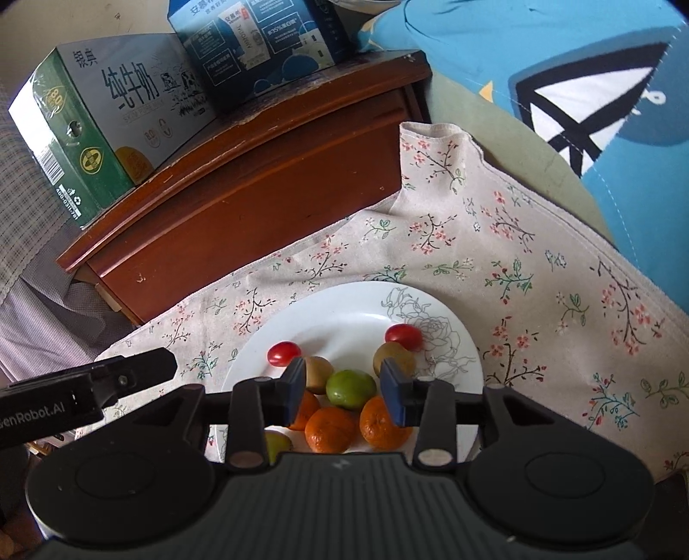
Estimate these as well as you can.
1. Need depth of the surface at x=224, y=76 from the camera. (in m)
0.428 m
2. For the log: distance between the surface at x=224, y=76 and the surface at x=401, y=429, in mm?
559 mm
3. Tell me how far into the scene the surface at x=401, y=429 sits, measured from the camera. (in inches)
6.7 in
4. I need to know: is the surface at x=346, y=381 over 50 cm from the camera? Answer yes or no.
no
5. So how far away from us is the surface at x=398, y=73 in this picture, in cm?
24.8 cm
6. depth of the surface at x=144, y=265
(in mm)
346 mm
